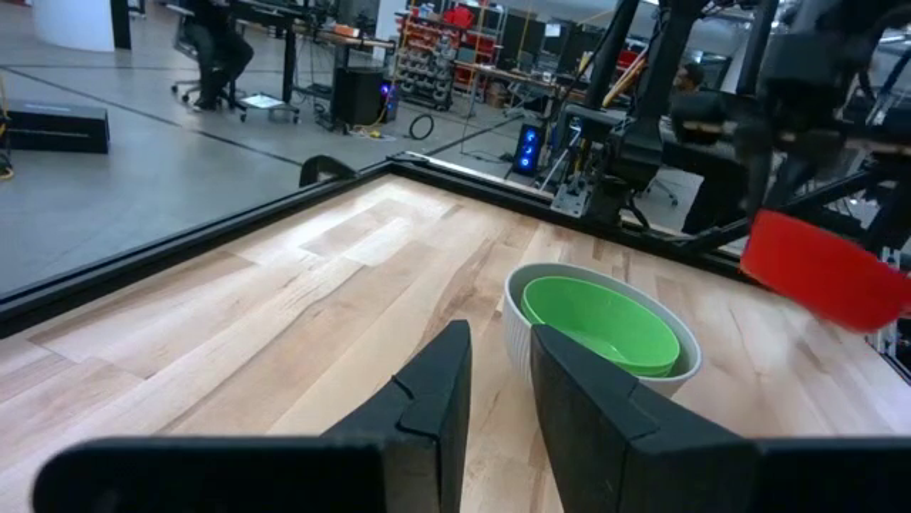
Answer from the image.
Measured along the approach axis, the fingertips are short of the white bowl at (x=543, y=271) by 28.8 centimetres.
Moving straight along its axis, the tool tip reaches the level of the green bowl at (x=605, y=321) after 27.2 centimetres.
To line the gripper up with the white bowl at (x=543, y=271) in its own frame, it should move 6.3 centimetres to the right and 9.3 centimetres down.
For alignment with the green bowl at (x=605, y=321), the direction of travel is right.
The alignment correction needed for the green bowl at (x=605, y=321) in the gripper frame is 11.9 centimetres to the right and 13.4 centimetres down.
